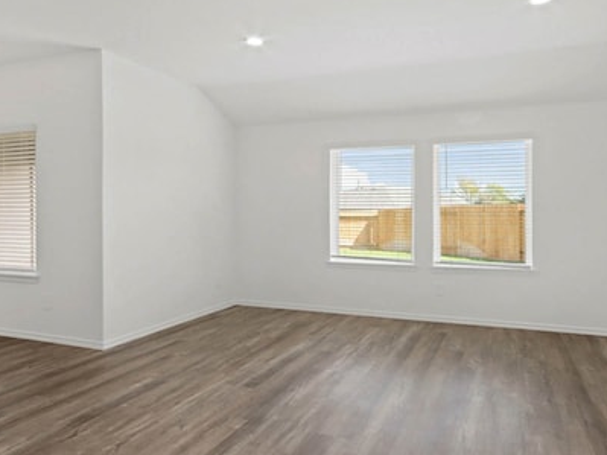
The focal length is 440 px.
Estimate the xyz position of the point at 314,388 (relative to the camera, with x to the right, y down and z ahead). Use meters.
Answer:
(0.09, 1.21, 3.34)

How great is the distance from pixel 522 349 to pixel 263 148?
4.11 metres

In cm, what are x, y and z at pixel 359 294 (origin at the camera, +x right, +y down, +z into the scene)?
(75, 88, 579)

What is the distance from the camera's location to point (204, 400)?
3147mm

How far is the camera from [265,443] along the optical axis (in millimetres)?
2549

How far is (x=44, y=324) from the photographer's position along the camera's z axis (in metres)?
4.69

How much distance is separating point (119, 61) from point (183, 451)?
3.68 m

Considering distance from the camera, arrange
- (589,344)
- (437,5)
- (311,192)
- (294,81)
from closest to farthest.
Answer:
(437,5)
(589,344)
(294,81)
(311,192)

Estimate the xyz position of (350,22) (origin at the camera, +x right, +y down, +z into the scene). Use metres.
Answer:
(0.39, -1.66, 3.52)

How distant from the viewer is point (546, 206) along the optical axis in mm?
4827

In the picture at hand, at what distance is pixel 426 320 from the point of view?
539 centimetres

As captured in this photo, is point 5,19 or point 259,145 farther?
point 259,145

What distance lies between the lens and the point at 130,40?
4065 millimetres

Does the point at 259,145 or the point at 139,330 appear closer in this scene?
the point at 139,330

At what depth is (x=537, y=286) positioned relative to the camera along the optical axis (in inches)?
193

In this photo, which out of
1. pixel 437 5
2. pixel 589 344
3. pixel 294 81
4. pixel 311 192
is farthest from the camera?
pixel 311 192

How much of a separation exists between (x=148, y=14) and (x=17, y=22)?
1.11 metres

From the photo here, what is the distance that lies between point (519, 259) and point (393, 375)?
2.48 meters

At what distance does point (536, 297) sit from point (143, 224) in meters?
4.44

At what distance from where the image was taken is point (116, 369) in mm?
3822

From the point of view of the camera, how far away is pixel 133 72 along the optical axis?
4648 millimetres

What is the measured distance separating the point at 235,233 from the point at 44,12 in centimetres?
358

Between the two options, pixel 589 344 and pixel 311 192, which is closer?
pixel 589 344
